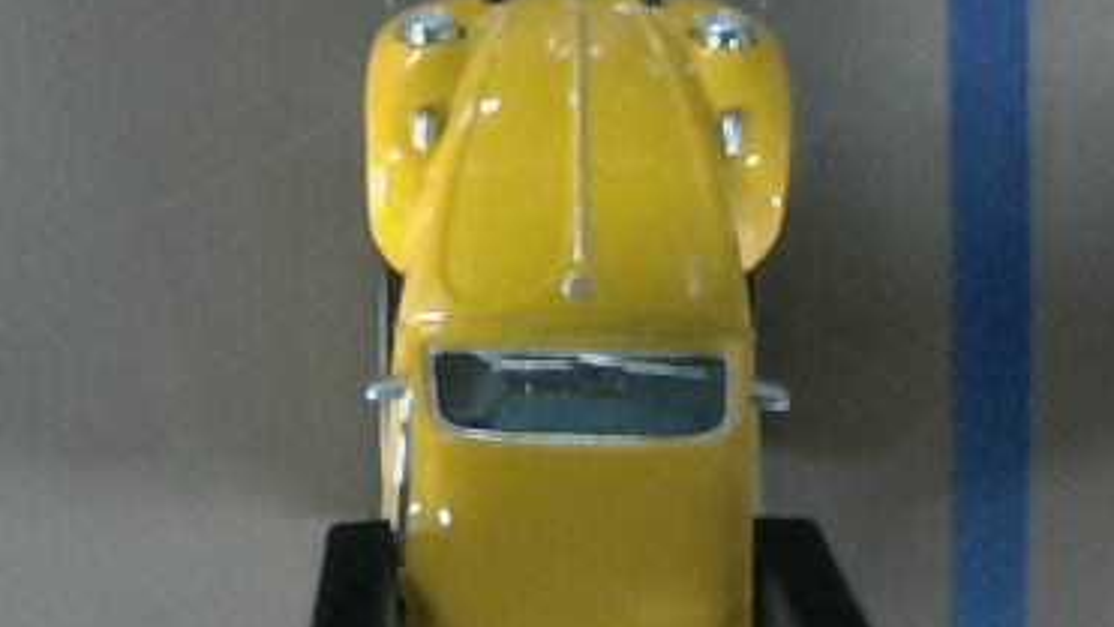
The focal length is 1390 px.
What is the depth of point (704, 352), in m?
0.140
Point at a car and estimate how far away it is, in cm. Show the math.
Pixel: (578, 382)
Edges: (376, 382), (755, 382)
Span in the image = 755 − 376 = 379 px
Actual span ≈ 3.9 cm
Distance from the camera = focal length × actual span / span in the image = 1390 × 3.9 / 379 = 14.3 cm
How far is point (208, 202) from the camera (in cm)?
18.0
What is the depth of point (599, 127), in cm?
14.8
